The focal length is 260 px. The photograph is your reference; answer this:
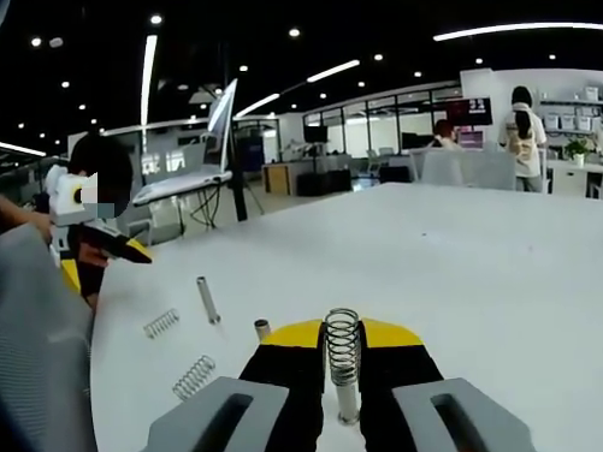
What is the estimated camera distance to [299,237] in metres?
0.567

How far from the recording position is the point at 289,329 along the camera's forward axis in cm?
9.6

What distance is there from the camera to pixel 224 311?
1.004 ft

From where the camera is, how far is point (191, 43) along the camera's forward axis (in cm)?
268.1

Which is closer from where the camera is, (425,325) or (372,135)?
(425,325)

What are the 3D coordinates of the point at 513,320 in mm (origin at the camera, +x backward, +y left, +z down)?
(-188, -219, 107)

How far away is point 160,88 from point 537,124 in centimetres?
569.8

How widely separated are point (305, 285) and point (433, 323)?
18.4 centimetres

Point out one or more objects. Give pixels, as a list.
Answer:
- thin steel coil spring (344,350)

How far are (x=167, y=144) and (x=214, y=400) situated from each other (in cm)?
582.4

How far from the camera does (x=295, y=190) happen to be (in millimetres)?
5092

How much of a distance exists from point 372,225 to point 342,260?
208mm

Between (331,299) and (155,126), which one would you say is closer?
(331,299)

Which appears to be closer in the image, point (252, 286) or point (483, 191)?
point (252, 286)

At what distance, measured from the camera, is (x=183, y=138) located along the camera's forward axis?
501.9 cm

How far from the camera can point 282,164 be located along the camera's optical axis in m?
5.051

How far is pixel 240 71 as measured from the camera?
3.944 metres

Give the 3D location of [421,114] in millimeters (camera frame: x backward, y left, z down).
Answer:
(-4584, -2492, -2346)
